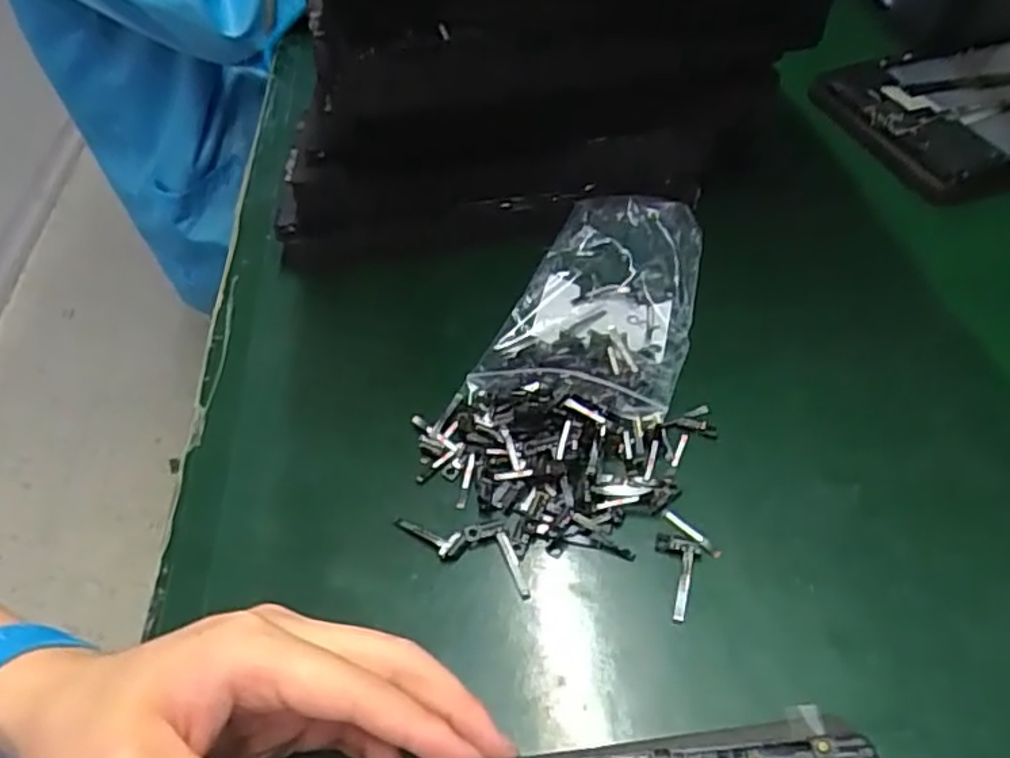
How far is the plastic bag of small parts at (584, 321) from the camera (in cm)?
38.6
